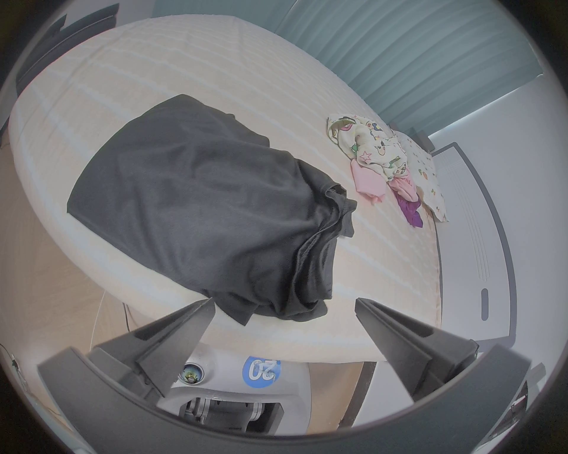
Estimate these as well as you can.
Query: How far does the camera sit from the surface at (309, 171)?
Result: 21 cm.
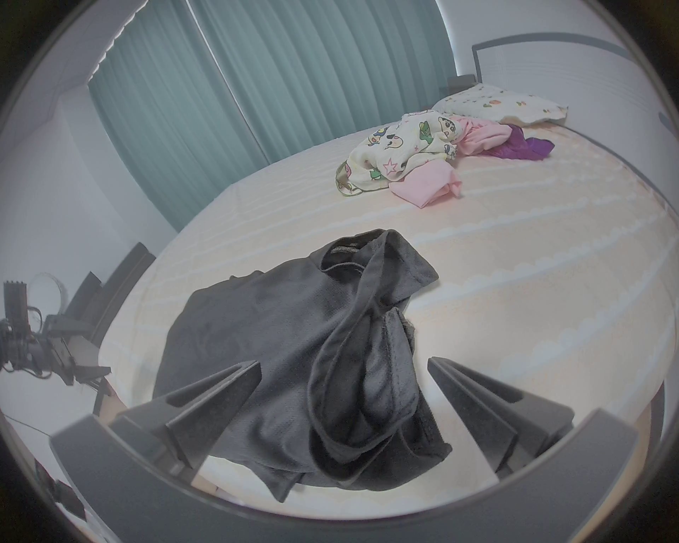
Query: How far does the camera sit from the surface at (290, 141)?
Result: 128 cm.
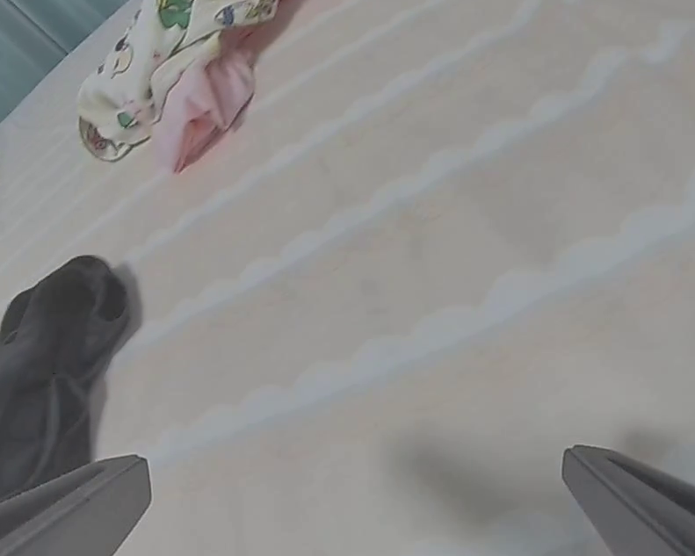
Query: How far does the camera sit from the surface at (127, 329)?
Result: 28 cm.
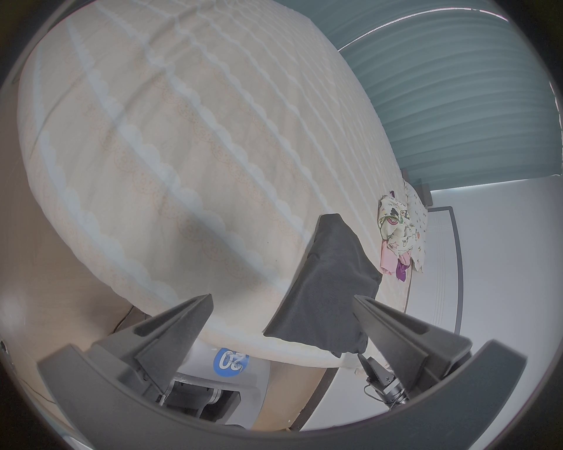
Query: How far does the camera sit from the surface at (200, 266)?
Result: 12 cm.
